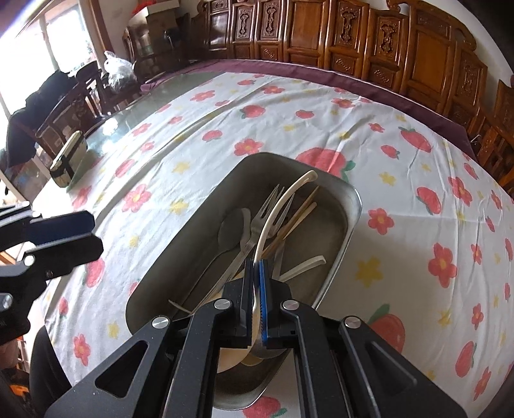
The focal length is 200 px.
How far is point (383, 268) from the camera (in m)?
0.168
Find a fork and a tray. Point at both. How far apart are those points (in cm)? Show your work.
Fork: pixel (272, 196), depth ≈ 20.1 cm
Tray: pixel (325, 231), depth ≈ 19.7 cm
Difference in the image plane ≈ 6.6 cm
Depth difference = 20.1 − 19.7 = 0.4 cm
Distance = √(difference in the image plane² + depth difference²) = √(6.6² + 0.4²) = 6.6 cm
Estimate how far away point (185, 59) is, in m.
1.177
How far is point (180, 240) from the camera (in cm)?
15.8
